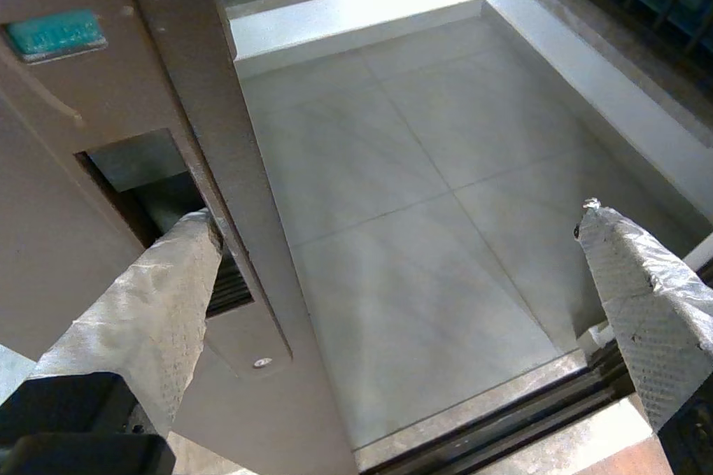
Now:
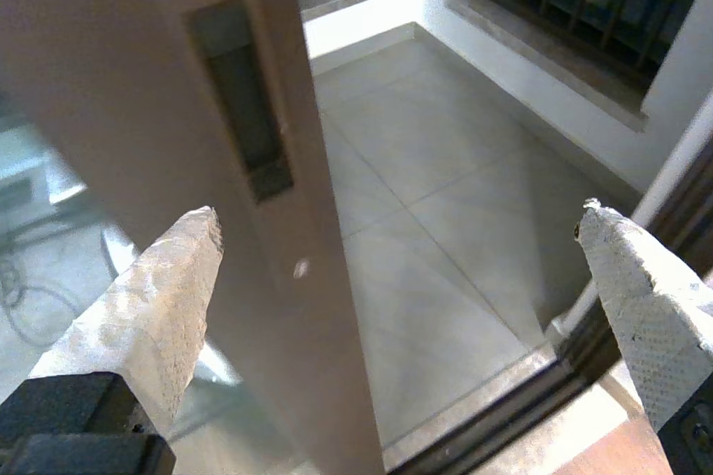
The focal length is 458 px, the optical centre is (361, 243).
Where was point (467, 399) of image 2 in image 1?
[492, 393]
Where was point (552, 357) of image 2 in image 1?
[582, 365]
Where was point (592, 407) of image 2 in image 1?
[617, 419]
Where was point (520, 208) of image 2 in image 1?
[570, 208]
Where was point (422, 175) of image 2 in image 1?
[472, 161]
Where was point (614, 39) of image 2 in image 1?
[701, 45]
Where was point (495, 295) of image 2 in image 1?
[532, 293]
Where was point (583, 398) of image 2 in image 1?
[609, 410]
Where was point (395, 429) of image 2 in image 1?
[417, 411]
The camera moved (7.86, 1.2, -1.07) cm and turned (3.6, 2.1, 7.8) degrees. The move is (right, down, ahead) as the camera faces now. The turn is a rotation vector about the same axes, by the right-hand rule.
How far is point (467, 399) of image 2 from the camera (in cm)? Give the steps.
In image 1: (492, 393)
Lens distortion: small
Without the rotation = (492, 393) rotated by (-3.6, -2.1, -7.8) degrees = (498, 405)
Parallax in x = 498 − 467 = 31 px
Pixels from centre = 498 − 361 = 137 px
Depth = (focal length × move right − pixels from centre × move ahead) ÷ parallax = (458 × 7.86 − 137 × (-1.07)) ÷ 31 = (3599.88 − (-146.59)) ÷ 31 = 3746.47 ÷ 31 = 120.9 cm
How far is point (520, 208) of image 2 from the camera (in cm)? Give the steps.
In image 1: (570, 208)
Lens distortion: small
Without the rotation = (570, 208) rotated by (-3.6, -2.1, -7.8) degrees = (545, 211)
Parallax in x = 545 − 520 = 25 px
Pixels from centre = 545 − 361 = 184 px
Depth = (focal length × move right − pixels from centre × move ahead) ÷ parallax = (458 × 7.86 − 184 × (-1.07)) ÷ 25 = (3599.88 − (-196.88)) ÷ 25 = 3796.76 ÷ 25 = 151.9 cm
